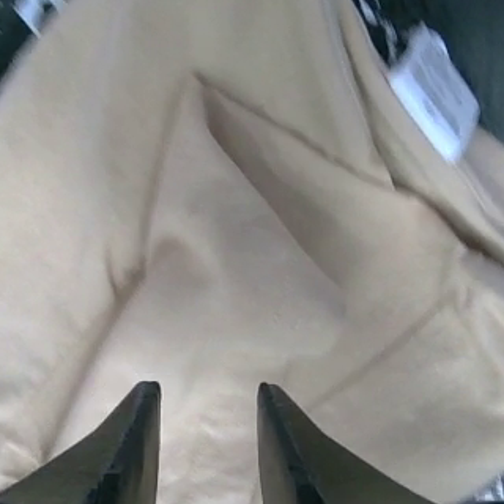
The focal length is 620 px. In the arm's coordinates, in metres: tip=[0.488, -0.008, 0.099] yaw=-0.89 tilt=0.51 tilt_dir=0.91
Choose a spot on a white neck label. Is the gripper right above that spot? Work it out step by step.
White neck label: pixel (432, 79)
Going straight down, the gripper lands at: (237, 291)
Gap right in the image ≈ 0.058 m
Gap up in the image ≈ 0.071 m
Image right, in the arm's axes = (cos(yaw), sin(yaw)) = (cos(-0.89), sin(-0.89)) = (0.629, -0.777)
Image up, in the arm's axes = (-sin(yaw), cos(yaw)) = (0.777, 0.629)
Move = gap right × image right + gap up × image up = 0.058 × (0.629, -0.777) + 0.071 × (0.777, 0.629) = (0.092, 0.000) m
Goal = tip + move = (0.488, -0.008) + (0.092, 0.000) = (0.580, -0.008) m
Length of the move = √(0.092² + 0.000²) = 0.092 m
Lined up (within 0.02 m)? 0.092 ≥ 0.02, so no
